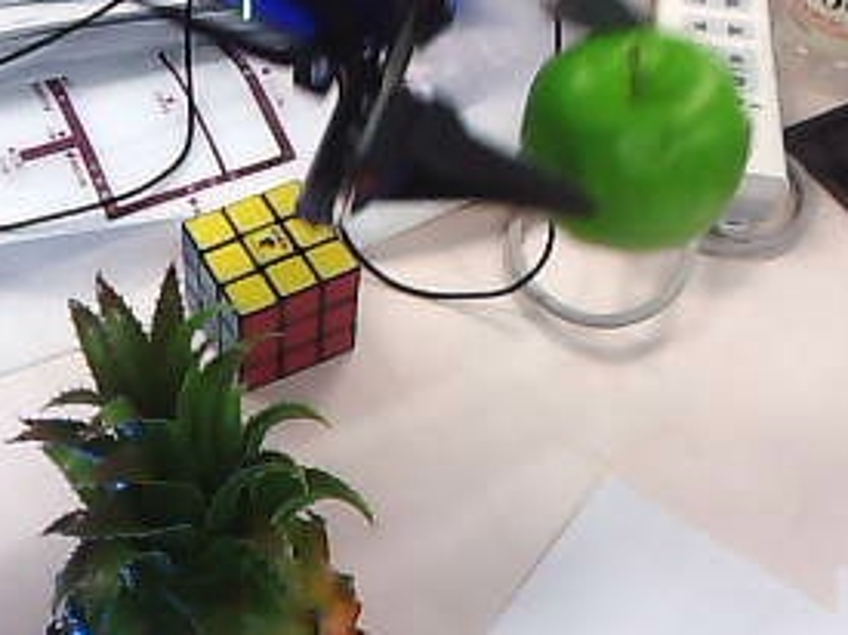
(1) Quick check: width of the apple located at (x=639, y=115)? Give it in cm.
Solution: 6.3 cm
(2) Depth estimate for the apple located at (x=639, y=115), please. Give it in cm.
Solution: 47.7 cm
